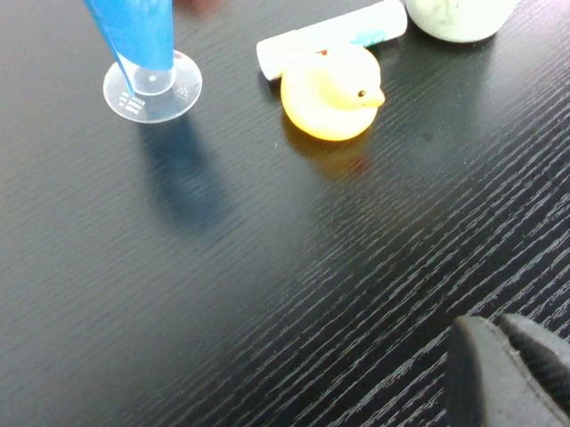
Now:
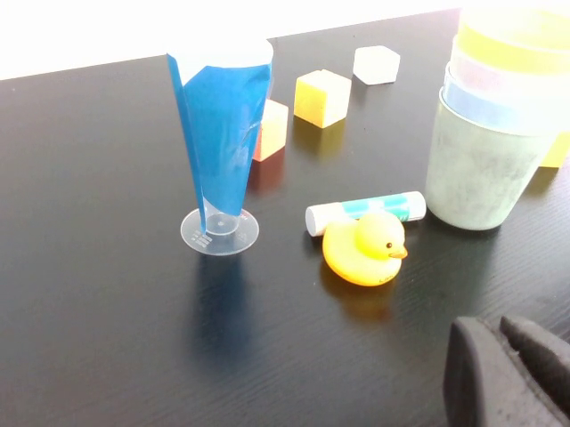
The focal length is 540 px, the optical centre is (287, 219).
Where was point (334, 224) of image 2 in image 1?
[292, 68]
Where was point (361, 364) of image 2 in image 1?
[336, 241]
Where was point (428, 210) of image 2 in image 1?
[410, 21]
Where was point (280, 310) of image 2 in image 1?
[238, 186]
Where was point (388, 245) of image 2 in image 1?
[361, 94]
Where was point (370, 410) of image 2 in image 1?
[350, 295]
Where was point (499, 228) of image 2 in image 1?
[495, 34]
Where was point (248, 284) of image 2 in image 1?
[197, 156]
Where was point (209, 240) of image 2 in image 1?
[142, 104]
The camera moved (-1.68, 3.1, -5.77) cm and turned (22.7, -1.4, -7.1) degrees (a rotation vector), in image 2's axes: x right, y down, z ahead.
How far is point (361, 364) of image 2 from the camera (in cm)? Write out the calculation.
Same point in image 1: (336, 241)
Lens distortion: small
Corrected for the turn = (336, 241) rotated by (-22.7, 1.4, 7.1) degrees = (338, 479)
Disparity in y = 479 - 364 = 115 px
Pixels from centre = 479 - 219 = 260 px
Depth = (focal length × move down - pixels from centre × move ahead) / disparity = (540 × 3.1 - 260 × (-5.77)) / 115 = (1674 - (-1500.2)) / 115 = 3174.2 / 115 = 27.6 cm
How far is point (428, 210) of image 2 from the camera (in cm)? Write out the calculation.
Same point in image 1: (410, 21)
Lens distortion: small
Corrected for the turn = (410, 21) rotated by (-22.7, 1.4, 7.1) degrees = (426, 259)
Disparity in y = 259 - 210 = 49 px
Pixels from centre = 259 - 219 = 40 px
Depth = (focal length × move down - pixels from centre × move ahead) / disparity = (540 × 3.1 - 40 × (-5.77)) / 49 = (1674 - (-230.8)) / 49 = 1904.8 / 49 = 38.9 cm
